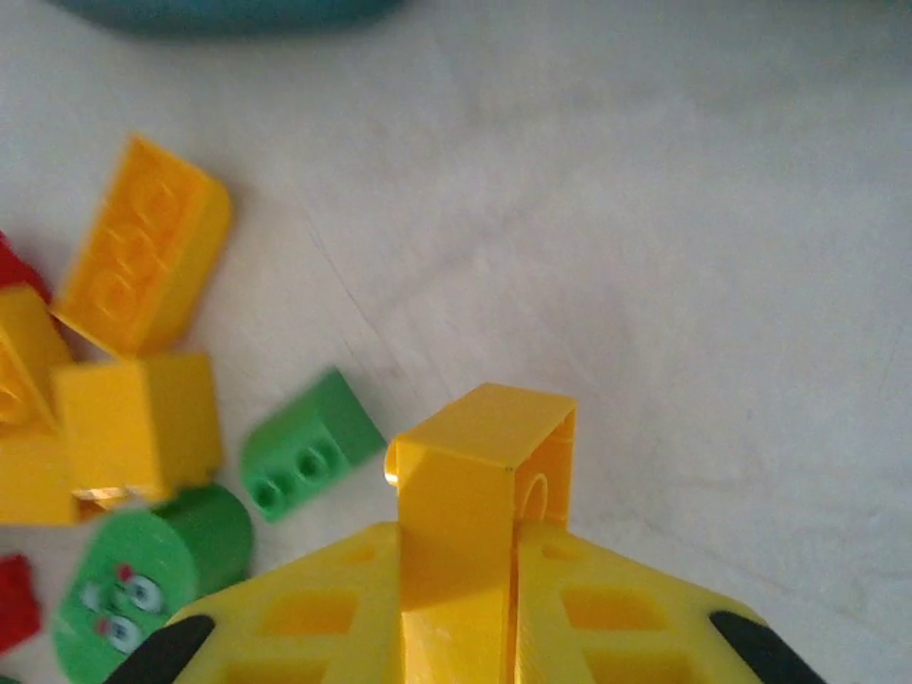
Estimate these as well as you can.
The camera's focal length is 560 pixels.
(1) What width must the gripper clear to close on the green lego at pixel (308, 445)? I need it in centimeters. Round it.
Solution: I'd estimate 4 centimetres.
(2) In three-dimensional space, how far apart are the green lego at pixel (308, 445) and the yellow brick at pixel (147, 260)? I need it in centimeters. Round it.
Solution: Looks like 8 centimetres.
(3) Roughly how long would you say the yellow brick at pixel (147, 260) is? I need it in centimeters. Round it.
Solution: 6 centimetres, roughly.
